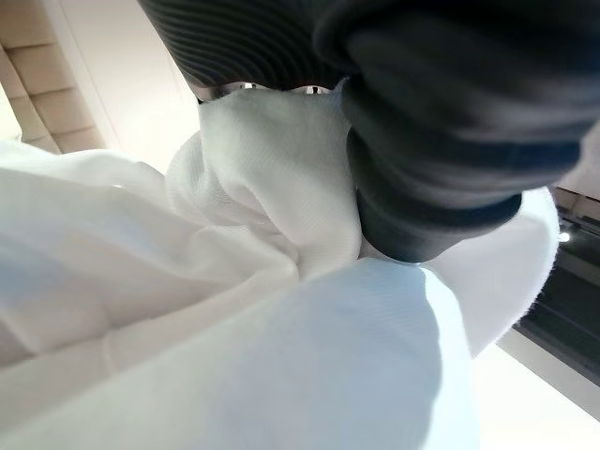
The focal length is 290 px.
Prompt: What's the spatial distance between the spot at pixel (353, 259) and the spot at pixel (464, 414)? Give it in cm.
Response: roughly 5.1 cm

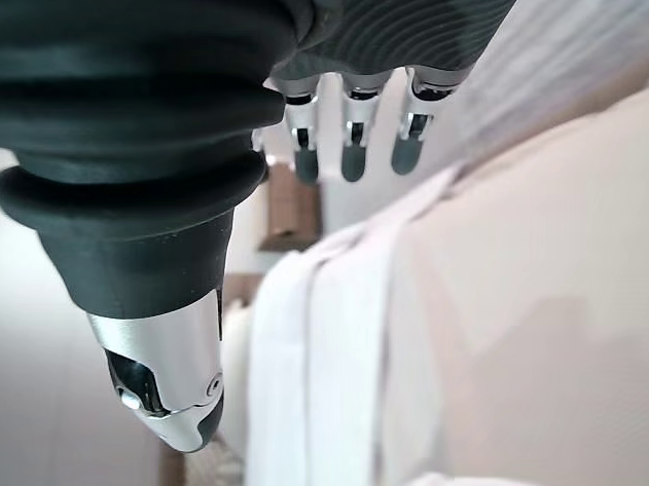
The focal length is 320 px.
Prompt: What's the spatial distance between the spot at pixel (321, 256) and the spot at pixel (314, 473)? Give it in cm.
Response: roughly 52.1 cm

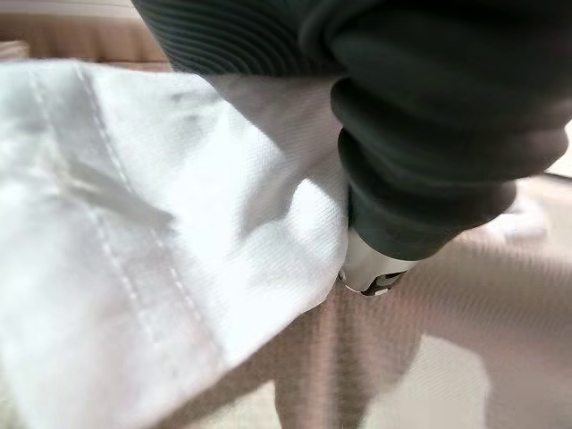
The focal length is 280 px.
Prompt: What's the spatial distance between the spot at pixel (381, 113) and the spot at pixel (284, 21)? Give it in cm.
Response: roughly 2.8 cm

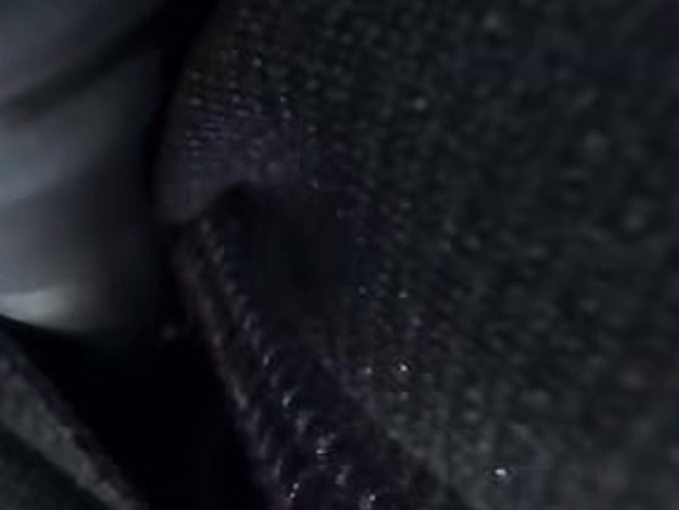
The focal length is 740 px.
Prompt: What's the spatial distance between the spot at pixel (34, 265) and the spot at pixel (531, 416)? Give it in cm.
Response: roughly 4.2 cm

